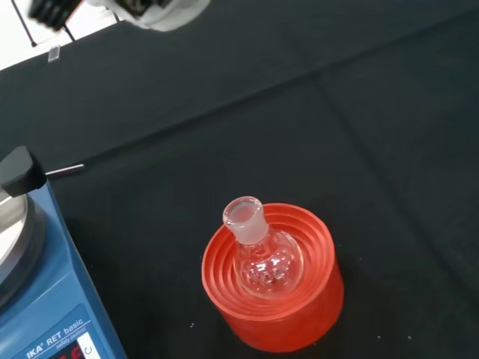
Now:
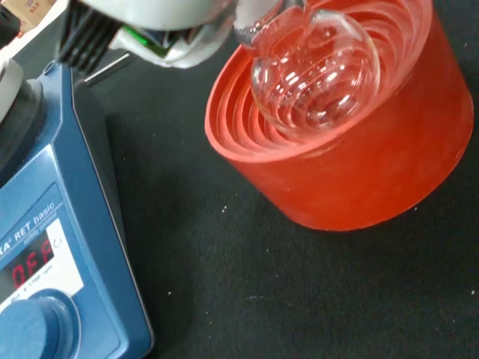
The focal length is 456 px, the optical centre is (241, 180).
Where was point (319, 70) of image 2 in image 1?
[276, 268]
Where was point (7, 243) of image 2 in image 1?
[39, 346]
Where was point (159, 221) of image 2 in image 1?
[138, 327]
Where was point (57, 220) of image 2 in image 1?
[86, 333]
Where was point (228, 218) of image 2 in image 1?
[196, 332]
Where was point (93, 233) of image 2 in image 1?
[112, 344]
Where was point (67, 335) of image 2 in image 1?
out of view
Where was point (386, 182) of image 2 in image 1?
[304, 332]
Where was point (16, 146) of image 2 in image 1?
[32, 264]
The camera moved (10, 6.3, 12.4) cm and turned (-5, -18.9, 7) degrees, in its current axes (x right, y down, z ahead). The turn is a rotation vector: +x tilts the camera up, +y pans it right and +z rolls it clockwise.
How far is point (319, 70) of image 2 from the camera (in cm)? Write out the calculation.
Match in image 1: (276, 268)
Lens distortion: small
With the camera's turn undone = (276, 268) rotated by (5, 18.9, -7) degrees = (445, 218)
Shift in y = 218 − 70 = 148 px
Pixels from centre = 218 − 180 = 38 px
Depth = (focal length × move down − pixels from centre × move ahead) / shift = (456 × 6.3 − 38 × 12.4) / 148 = (2872.8 − 471.2) / 148 = 2401.6 / 148 = 16.2 cm
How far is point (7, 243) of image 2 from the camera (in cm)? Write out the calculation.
Match in image 1: (39, 346)
Lens distortion: small
With the camera's turn undone = (39, 346) rotated by (5, 18.9, -7) degrees = (221, 304)
Shift in x = 221 − 7 = 214 px
Pixels from centre = 221 − 241 = -20 px
Depth = (focal length × move right − pixels from centre × move ahead) / shift = (456 × 10 − (-20) × 12.4) / 214 = (4560 − (-248)) / 214 = 4808 / 214 = 22.5 cm
